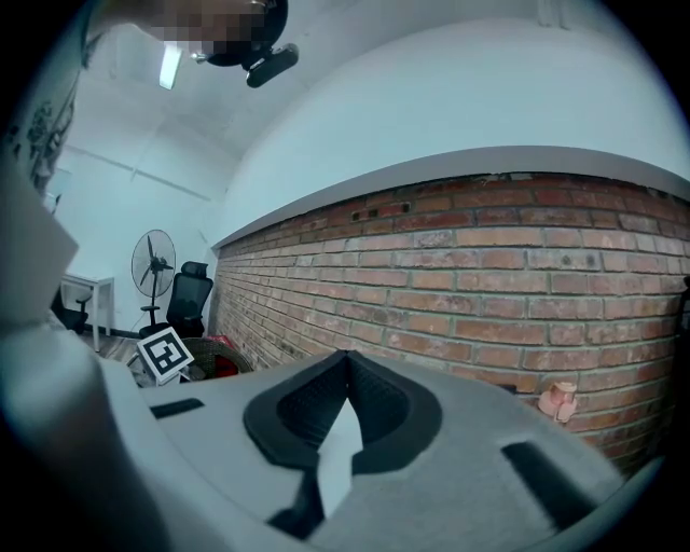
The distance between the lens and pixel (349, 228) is 608 millimeters.
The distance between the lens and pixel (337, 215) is 663 millimeters.
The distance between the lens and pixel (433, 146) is 318 millimeters.
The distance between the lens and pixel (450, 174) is 361 millimeters.
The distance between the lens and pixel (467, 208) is 371 millimeters.
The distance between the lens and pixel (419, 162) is 351 millimeters.
